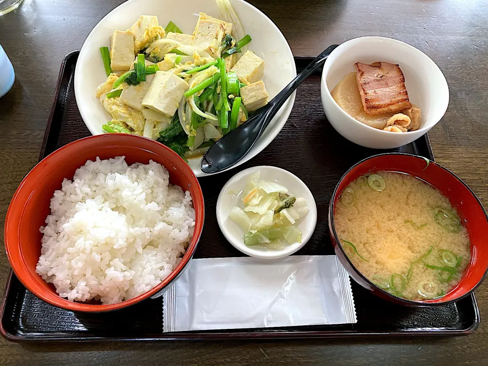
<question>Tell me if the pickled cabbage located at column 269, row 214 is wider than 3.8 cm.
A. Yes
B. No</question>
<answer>A</answer>
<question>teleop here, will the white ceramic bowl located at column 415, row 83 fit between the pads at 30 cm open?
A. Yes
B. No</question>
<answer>A</answer>
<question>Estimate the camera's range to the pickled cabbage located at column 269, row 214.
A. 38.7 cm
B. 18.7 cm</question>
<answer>A</answer>
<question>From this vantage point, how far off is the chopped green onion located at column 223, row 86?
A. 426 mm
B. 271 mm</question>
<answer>A</answer>
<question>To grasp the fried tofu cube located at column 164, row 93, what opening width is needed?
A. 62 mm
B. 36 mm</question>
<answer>B</answer>
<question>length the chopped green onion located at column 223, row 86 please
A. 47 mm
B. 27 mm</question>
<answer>A</answer>
